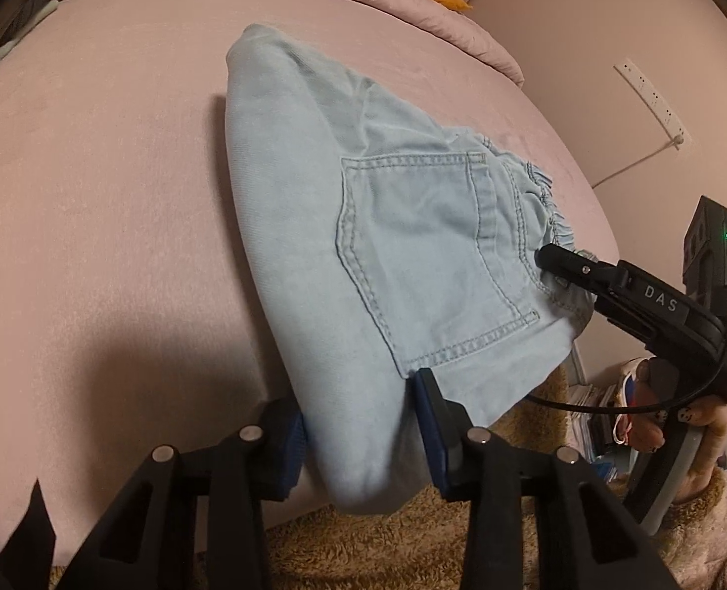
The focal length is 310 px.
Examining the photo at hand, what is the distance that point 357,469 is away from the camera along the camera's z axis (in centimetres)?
8.9

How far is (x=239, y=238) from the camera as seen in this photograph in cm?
12.1

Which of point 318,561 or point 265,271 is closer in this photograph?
point 265,271

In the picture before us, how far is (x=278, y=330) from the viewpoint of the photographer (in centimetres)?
10.0

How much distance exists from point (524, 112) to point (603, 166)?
2.128 feet

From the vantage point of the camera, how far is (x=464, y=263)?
0.497 ft

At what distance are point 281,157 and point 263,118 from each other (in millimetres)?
20

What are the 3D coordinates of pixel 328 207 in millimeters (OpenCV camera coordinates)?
(-14, -33, 113)

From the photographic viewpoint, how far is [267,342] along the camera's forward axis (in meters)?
0.111

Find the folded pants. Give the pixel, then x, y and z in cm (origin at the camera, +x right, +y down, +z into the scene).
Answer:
(368, 236), at (0.2, -2.4, 12.4)

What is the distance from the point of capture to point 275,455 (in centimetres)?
6.6

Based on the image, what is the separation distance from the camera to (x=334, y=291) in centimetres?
10.6

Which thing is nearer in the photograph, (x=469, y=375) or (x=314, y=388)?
(x=314, y=388)

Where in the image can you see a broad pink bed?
[96, 201]

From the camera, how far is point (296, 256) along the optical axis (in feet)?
0.338

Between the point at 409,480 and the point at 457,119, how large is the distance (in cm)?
34.7

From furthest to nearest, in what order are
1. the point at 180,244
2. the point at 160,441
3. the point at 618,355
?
1. the point at 618,355
2. the point at 180,244
3. the point at 160,441

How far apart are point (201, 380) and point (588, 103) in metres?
1.423

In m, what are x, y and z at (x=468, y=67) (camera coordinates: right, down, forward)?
(0.217, -0.482, 0.483)
